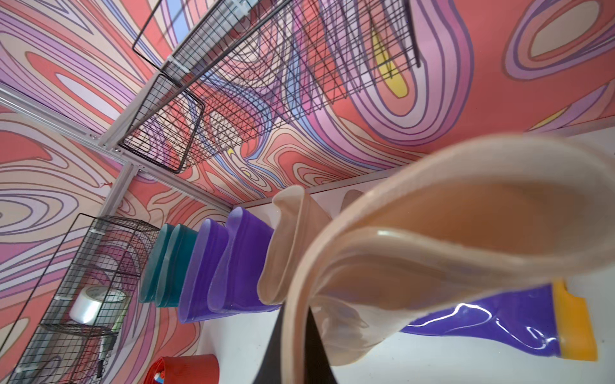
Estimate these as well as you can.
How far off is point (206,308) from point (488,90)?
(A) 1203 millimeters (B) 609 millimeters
B
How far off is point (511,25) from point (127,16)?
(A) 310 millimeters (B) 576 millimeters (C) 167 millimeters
B
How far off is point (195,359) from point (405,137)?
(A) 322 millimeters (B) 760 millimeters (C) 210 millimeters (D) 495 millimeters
B
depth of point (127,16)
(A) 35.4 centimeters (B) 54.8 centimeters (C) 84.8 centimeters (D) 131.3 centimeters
A
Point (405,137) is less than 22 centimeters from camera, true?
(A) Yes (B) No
B
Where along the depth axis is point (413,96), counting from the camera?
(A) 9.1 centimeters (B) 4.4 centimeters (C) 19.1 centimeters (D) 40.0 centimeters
D
